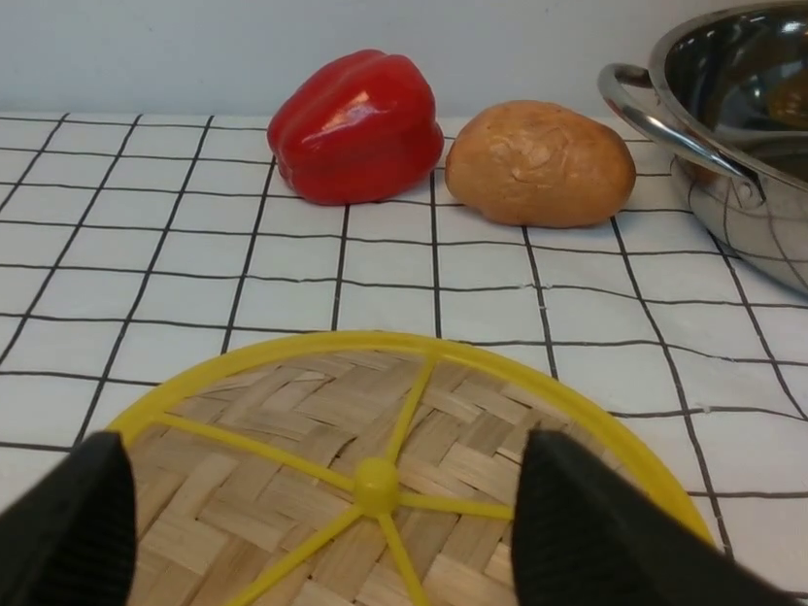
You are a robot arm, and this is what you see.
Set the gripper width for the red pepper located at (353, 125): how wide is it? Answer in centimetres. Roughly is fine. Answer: 9
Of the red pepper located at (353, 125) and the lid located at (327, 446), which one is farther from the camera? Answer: red pepper
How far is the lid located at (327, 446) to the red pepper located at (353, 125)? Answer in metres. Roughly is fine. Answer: 0.19
